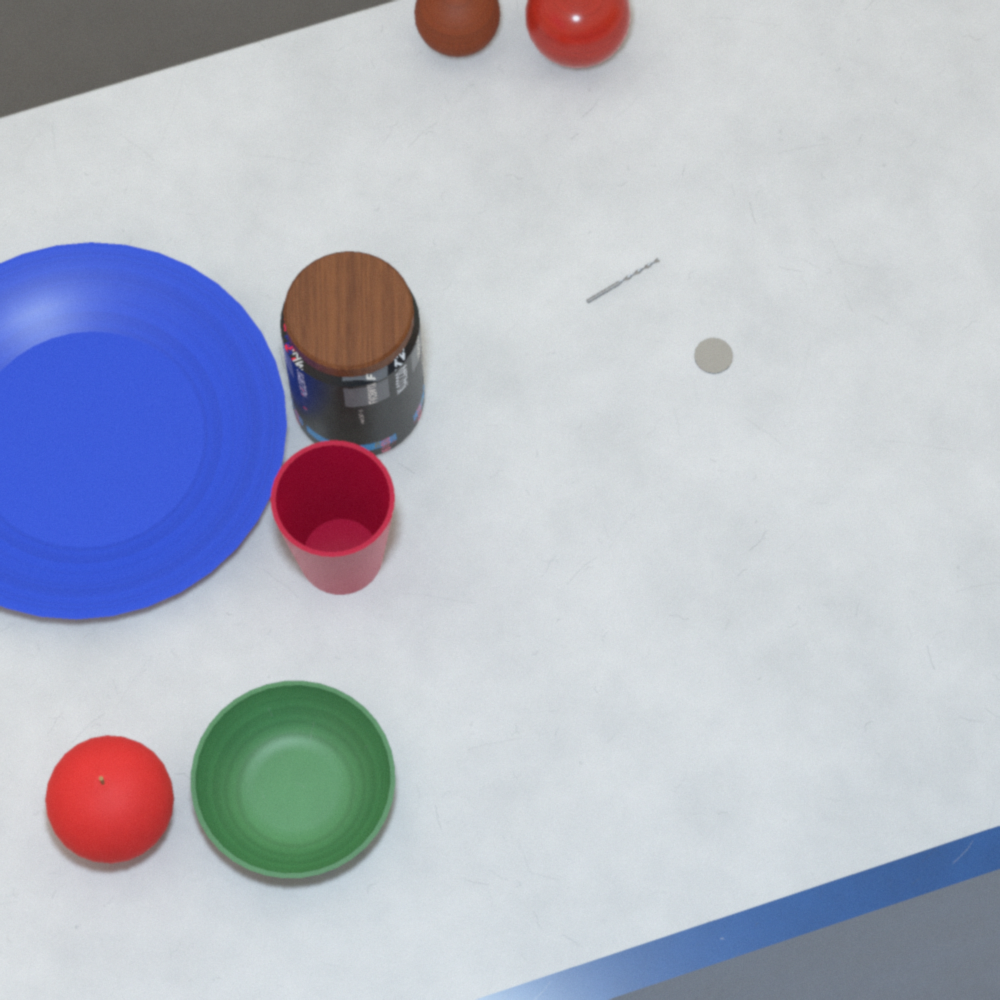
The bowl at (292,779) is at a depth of 2.03 m.
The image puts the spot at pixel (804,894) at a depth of 1.59 m.
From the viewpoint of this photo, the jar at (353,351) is 1.98 m away.
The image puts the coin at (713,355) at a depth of 2.13 m.
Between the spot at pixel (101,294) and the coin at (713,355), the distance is 0.39 m.
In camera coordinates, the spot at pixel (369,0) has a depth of 2.88 m.
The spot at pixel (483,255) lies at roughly 2.16 m from the camera.
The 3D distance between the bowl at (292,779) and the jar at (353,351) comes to 0.27 m.
